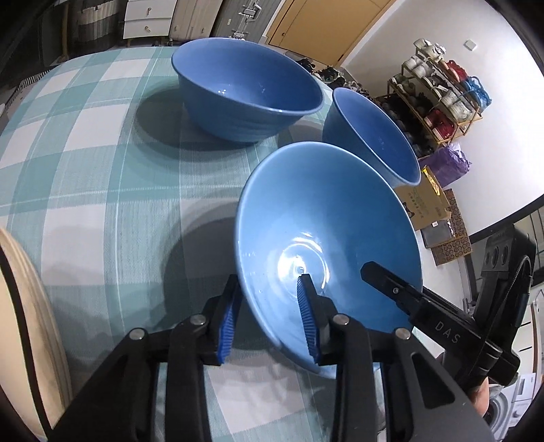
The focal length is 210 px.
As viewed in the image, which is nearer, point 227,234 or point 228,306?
point 228,306

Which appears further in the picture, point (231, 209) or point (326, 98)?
point (326, 98)

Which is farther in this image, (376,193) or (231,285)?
(376,193)

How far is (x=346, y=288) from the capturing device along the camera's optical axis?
18.4 cm

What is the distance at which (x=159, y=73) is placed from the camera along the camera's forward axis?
0.748 feet

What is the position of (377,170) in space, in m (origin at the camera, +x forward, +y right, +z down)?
(0.200, 0.118, -0.060)

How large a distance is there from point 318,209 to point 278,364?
0.15 m

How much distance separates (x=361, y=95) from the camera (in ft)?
0.84

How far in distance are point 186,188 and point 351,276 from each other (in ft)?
0.59

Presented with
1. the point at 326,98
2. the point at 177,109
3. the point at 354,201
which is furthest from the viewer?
the point at 326,98

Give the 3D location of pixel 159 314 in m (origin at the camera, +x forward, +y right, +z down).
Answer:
(0.137, -0.087, 0.070)

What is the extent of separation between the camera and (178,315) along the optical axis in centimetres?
14.3

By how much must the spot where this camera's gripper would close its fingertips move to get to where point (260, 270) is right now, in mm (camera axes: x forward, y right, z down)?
(22, -6, -1)

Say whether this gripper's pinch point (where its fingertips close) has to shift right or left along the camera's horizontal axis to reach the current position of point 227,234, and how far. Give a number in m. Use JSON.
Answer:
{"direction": "left", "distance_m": 0.038}

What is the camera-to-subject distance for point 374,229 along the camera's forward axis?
0.617 feet

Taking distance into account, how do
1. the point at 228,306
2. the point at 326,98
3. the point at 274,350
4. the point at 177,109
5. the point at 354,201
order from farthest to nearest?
the point at 326,98, the point at 177,109, the point at 354,201, the point at 274,350, the point at 228,306

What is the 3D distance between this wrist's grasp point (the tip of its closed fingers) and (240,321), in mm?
61

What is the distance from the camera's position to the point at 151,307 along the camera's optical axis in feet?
0.45

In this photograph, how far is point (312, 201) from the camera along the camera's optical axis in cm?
18.8

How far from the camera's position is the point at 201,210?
18.5 cm

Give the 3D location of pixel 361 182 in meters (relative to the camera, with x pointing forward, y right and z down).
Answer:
(0.178, 0.086, -0.040)

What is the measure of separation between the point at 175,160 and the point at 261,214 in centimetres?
11.6

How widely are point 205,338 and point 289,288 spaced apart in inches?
4.13

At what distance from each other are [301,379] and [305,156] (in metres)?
0.20

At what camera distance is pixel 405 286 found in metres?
0.13

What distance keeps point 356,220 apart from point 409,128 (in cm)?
153.2

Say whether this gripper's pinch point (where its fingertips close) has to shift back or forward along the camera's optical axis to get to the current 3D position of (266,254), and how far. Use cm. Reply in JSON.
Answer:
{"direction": "forward", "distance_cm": 3.2}
